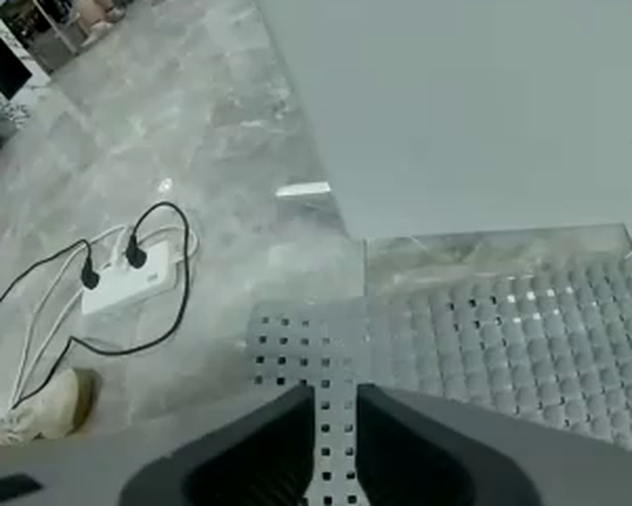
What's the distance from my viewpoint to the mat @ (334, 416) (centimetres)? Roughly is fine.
38 cm
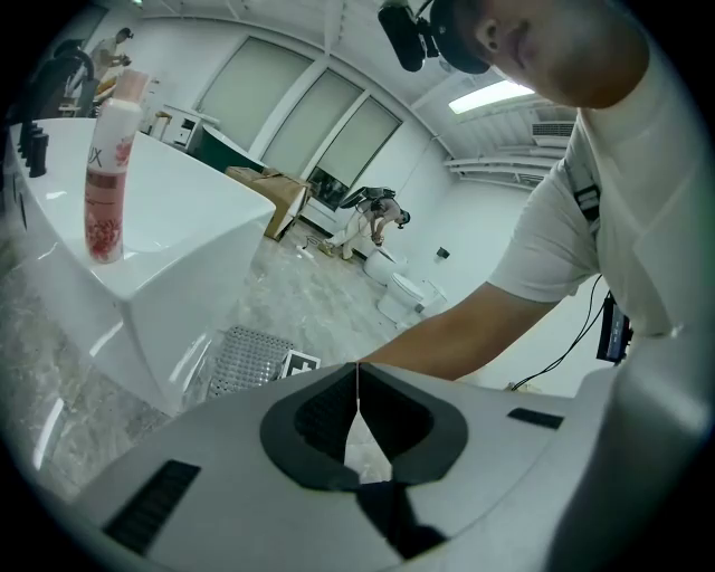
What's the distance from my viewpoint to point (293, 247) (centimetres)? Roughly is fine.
180 cm
